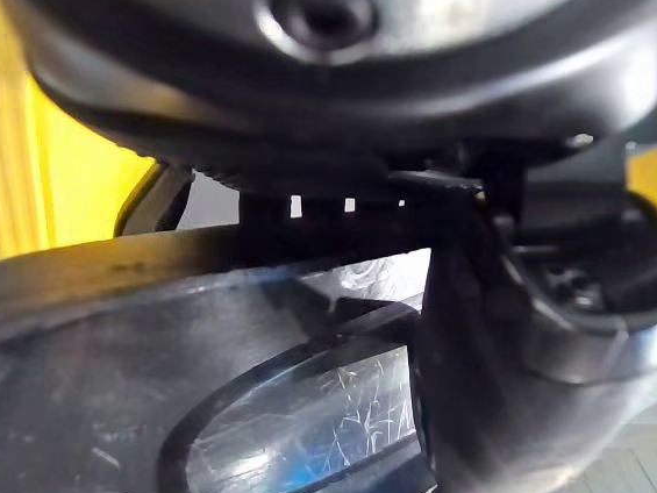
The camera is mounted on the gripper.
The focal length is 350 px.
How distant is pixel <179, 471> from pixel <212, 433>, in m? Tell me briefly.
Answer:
Estimated: 0.014 m.
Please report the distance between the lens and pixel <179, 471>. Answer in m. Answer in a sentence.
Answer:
That's 0.097 m.
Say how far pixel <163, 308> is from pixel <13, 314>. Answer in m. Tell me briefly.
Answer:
0.025 m
